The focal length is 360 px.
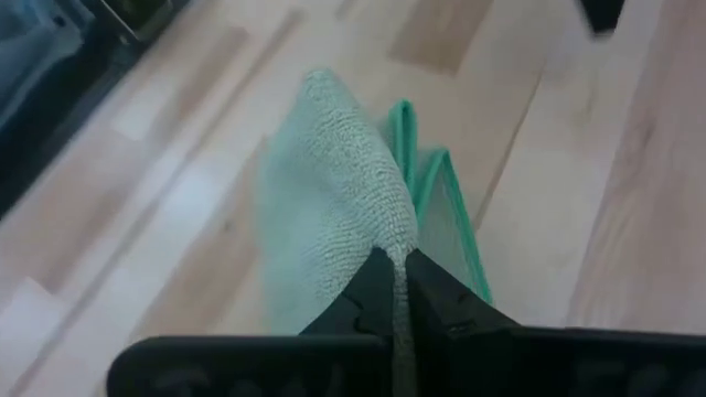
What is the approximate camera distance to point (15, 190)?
0.809ft

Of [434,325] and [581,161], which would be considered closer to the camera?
[434,325]

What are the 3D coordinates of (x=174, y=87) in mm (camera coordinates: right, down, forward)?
(-130, -82, 259)

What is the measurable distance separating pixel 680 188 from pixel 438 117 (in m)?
0.116

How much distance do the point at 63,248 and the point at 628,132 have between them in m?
0.323

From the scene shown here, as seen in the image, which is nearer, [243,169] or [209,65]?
[243,169]

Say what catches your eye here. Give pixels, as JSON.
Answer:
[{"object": "pale green towel", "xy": [330, 199]}]

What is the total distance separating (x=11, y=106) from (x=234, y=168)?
0.215 metres

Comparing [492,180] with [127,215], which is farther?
[127,215]

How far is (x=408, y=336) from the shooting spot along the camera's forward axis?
84 millimetres

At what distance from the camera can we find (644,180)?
0.541 feet

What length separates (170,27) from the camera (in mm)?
288

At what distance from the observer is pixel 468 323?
0.205 feet

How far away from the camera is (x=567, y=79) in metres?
0.196

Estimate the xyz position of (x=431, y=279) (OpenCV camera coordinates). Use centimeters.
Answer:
(1.8, 1.8, 8.2)

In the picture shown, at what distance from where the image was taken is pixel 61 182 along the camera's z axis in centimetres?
24.1

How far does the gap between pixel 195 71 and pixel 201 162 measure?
8.4 cm

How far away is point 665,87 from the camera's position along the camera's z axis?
183 millimetres
